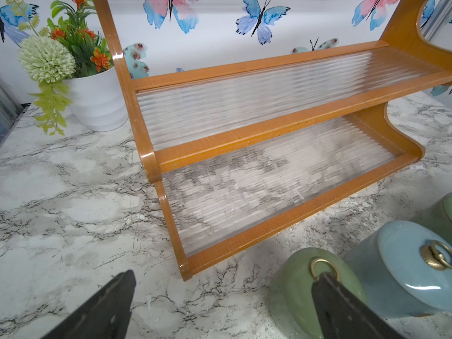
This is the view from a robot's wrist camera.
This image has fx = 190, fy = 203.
Distance the end effector must still advance to draw even with the blue canister seen at (x=412, y=273)? A rough figure will do.
Answer: 2 inches
